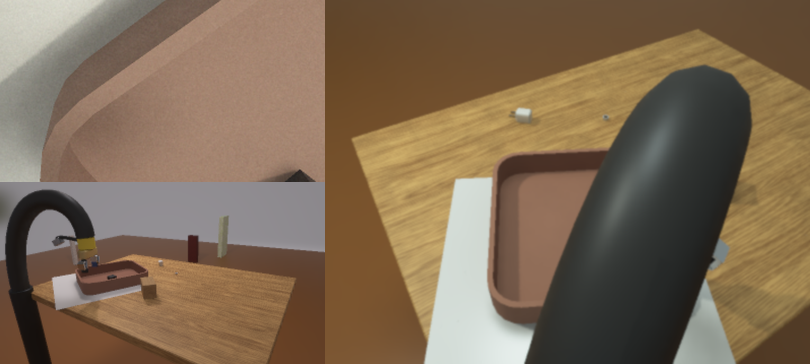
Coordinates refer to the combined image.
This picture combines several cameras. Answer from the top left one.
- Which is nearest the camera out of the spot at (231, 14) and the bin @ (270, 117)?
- The spot at (231, 14) is closer.
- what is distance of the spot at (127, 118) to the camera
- The camera is 219 mm from the spot at (127, 118).
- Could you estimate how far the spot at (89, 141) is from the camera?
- I'd say 222 mm.
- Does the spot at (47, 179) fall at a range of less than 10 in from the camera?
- yes
